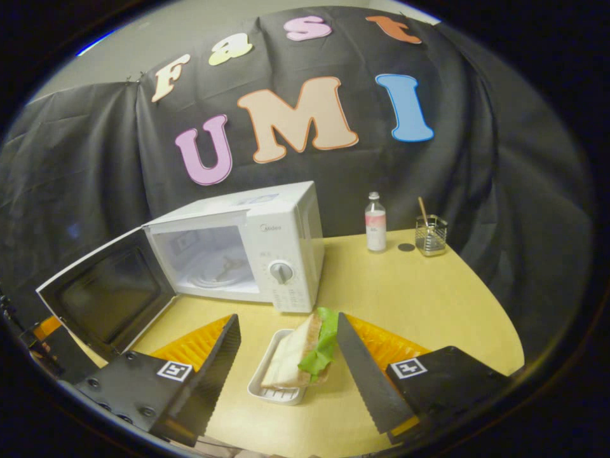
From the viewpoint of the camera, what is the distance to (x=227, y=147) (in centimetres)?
67.1

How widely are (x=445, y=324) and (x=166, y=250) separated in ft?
2.234

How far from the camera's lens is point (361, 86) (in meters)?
0.500

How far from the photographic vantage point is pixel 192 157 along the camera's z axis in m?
0.720

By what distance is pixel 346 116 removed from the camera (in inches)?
22.04

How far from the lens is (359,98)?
52.4cm

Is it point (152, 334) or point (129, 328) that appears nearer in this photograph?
point (129, 328)

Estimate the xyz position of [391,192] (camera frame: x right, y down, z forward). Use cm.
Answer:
(29.9, -14.2, 64.7)

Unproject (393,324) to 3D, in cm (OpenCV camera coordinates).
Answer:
(16.6, 19.5, 31.0)

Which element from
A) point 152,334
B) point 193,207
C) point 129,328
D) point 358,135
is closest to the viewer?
point 129,328

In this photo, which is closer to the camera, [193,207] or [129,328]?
[129,328]

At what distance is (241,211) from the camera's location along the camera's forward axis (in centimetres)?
34.5

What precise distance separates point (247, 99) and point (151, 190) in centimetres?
71.6

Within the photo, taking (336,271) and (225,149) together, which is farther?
(225,149)

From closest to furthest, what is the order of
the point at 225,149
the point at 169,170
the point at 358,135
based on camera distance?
the point at 358,135 → the point at 225,149 → the point at 169,170

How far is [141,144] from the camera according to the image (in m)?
0.719

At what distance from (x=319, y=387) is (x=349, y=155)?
0.677 meters

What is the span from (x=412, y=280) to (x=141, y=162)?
127.5cm

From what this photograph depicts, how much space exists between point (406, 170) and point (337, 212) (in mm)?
303

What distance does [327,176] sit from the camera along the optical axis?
659mm

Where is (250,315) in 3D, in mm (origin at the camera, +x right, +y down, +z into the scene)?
(-118, 216, 399)

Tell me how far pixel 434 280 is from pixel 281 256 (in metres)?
0.368

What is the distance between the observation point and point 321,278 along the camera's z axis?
0.503 metres
